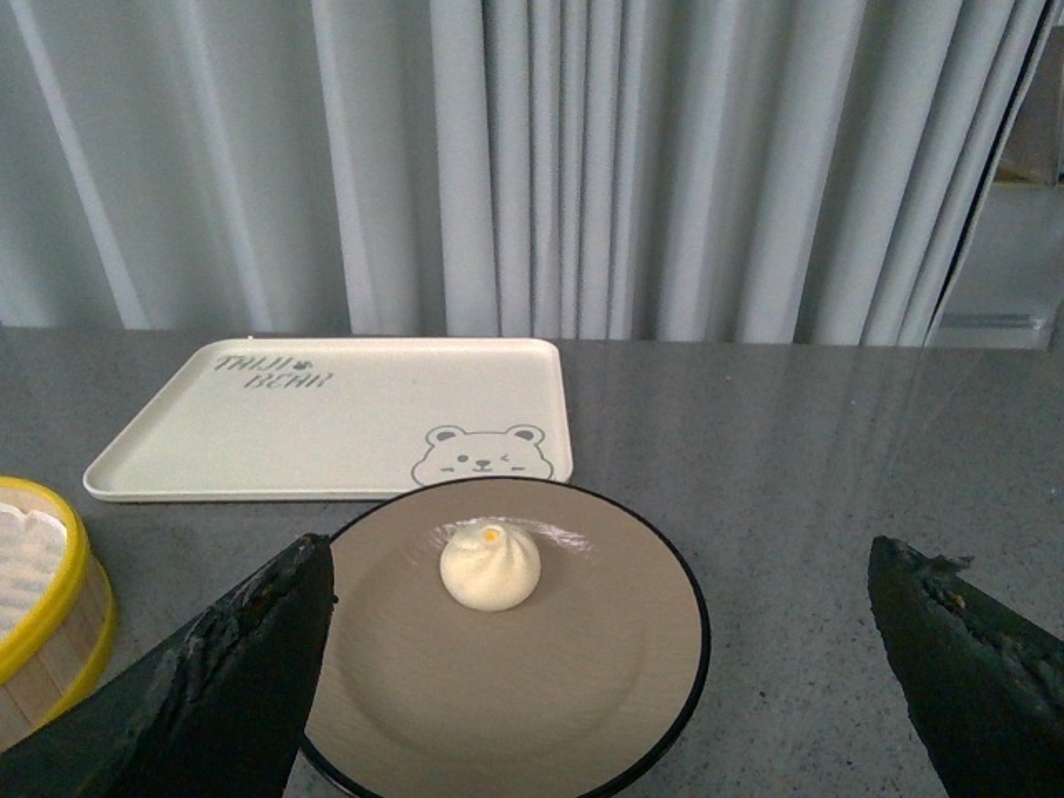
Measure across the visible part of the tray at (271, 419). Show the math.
Actual size ≈ 38.1 cm
Edges: (131, 421), (565, 416)
Apparent size = √((565 - 131)² + (421 - 416)²) = 434 px
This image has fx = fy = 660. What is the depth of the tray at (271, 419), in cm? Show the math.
Distance = focal length × actual size / apparent size = 660 × 38.1 / 434 = 57.9 cm
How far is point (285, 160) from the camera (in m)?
0.676
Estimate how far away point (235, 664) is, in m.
0.073
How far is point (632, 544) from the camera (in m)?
0.402
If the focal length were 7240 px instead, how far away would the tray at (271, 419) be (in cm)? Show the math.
Distance = focal length × actual size / apparent size = 7240 × 38.1 / 434 = 635.6 cm
